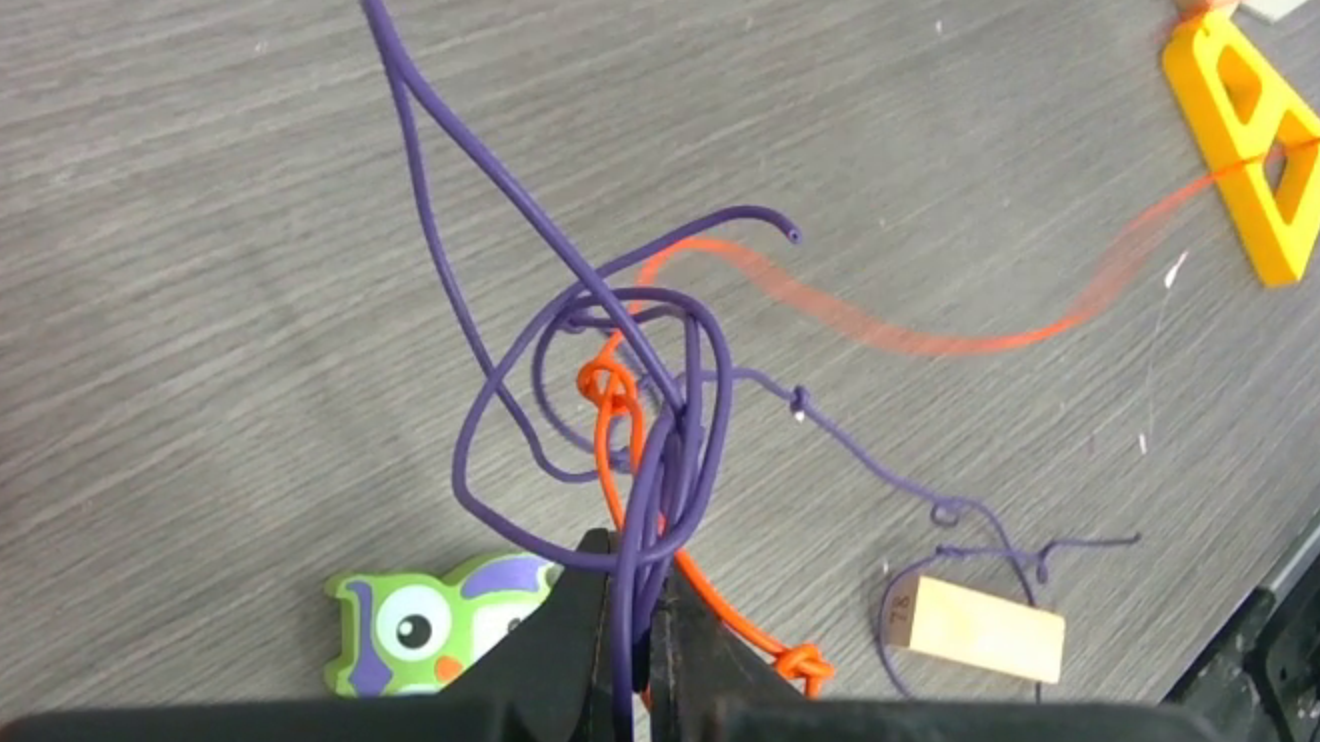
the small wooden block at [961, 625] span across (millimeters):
25
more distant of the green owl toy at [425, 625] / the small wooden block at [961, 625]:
small wooden block
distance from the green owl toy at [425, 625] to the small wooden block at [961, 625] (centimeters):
18.1
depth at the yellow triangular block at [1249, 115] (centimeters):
41.2
